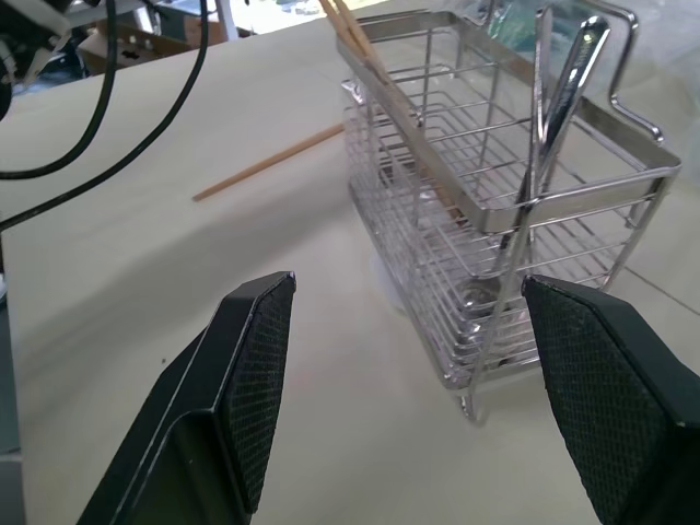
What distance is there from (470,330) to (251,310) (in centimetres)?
16.1

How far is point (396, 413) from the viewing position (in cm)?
24.0

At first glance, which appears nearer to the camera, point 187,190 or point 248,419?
point 248,419

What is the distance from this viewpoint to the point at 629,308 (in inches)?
2.88

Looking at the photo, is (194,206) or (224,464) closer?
(224,464)

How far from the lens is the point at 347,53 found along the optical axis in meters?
0.265

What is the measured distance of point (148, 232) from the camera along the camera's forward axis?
0.362m

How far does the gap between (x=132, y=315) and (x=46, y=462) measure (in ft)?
0.326

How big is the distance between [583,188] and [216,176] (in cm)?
33.8

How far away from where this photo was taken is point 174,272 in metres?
0.329

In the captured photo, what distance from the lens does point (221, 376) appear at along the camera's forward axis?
6.0cm

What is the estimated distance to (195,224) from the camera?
0.366m

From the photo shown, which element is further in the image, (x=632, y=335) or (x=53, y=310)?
(x=53, y=310)

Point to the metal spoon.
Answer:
[563, 104]

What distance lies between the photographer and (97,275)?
1.090 ft

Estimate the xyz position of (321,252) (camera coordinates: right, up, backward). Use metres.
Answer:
(-0.019, 0.008, -0.337)

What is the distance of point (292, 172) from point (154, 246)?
0.469 ft

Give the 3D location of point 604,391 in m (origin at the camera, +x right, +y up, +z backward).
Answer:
(0.041, -0.020, -0.068)
